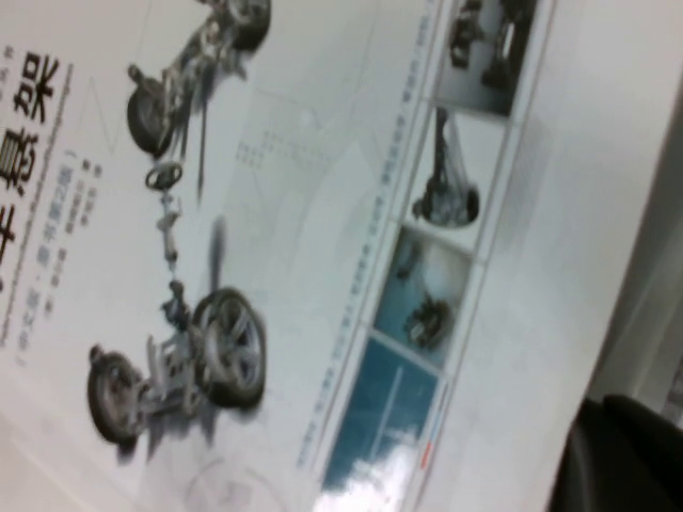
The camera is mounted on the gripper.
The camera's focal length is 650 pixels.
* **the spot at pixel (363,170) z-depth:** 14 centimetres.
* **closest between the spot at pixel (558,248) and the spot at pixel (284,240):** The spot at pixel (558,248).
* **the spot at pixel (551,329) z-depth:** 12 centimetres.
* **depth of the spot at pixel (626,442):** 10 centimetres.
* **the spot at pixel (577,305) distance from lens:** 12 centimetres.
